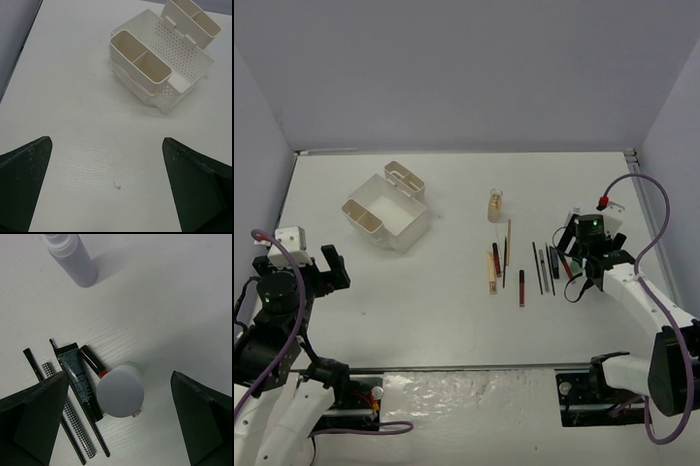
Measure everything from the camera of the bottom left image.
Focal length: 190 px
### For alignment with the checked stick at pixel (69, 414), what lateral step should the arm take?
60 millimetres left

### How far left or right of the fingertips is the red-tipped stick at pixel (92, 362)?
32 millimetres left

### Still short of the grey-lilac bottle at pixel (72, 260) after the jaws advance 230 millimetres straight ahead?
No

### Please find the distance between the upright pale green bottle at pixel (120, 392) and the gripper's fingertips.
36 millimetres

### Is the black tube at pixel (76, 376) at a distance of less than 40 millimetres from the tips of the gripper fingers?
No

### side-to-side offset of the grey-lilac bottle at pixel (72, 260) from fingertips
44 millimetres left

### How far ahead of the fingertips, along the gripper's axis, is the red-tipped stick at pixel (92, 362)?
55 millimetres

